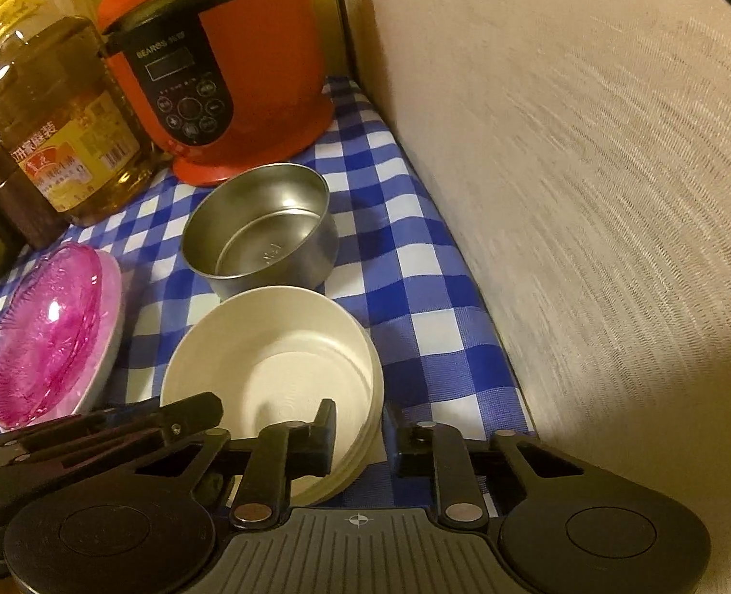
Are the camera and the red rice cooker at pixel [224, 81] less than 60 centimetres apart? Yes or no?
Yes
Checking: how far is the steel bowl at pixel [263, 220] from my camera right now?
Approx. 29.7 centimetres
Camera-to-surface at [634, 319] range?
Approx. 9.3 centimetres
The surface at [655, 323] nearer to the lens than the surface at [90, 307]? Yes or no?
Yes
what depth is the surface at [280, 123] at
Approx. 32.0 centimetres
